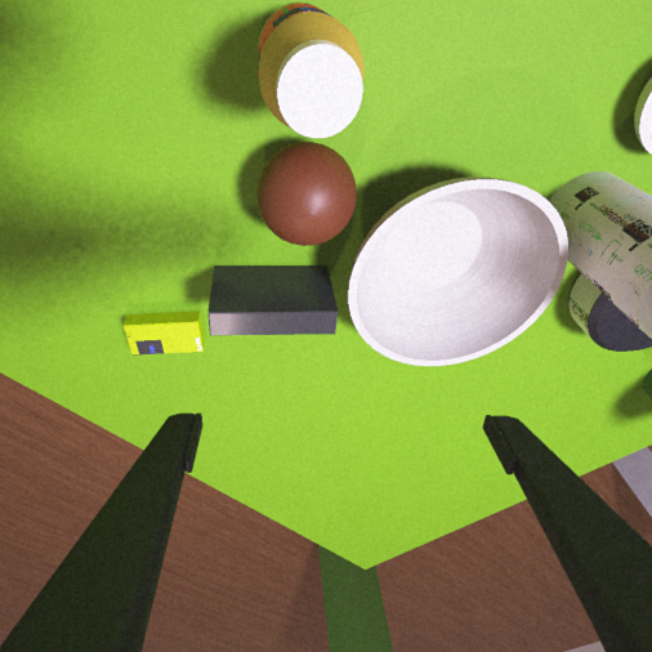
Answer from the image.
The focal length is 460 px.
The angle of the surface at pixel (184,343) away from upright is 90 deg.
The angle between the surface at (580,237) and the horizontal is 90 deg.
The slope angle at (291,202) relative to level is 25 deg.
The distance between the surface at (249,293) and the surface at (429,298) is 136 mm.
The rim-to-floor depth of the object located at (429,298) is 48 mm.
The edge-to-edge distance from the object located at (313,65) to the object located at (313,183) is 18 mm.
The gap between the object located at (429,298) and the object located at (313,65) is 64 mm.
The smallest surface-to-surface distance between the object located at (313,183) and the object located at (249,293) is 34 mm.
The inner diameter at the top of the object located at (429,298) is 122 mm.
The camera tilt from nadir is 39 deg.
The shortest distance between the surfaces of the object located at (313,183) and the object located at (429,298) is 13 mm.
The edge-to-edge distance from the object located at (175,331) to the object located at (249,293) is 24 mm.
